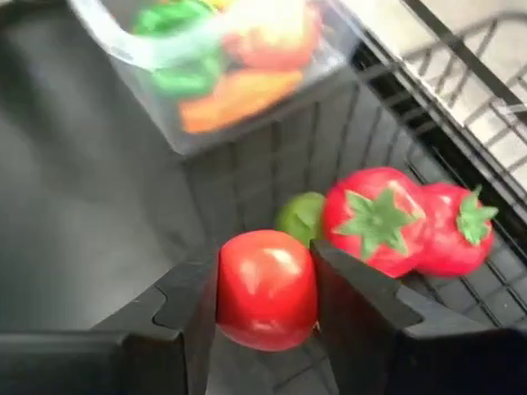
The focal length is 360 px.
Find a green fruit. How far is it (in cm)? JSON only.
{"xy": [300, 214], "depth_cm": 26.2}
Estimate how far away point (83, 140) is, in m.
0.34
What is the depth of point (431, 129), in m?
0.35
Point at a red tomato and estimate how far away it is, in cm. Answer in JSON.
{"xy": [267, 297], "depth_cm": 9.1}
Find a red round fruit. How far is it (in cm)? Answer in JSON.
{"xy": [457, 249], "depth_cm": 24.2}
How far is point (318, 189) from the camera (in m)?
0.33
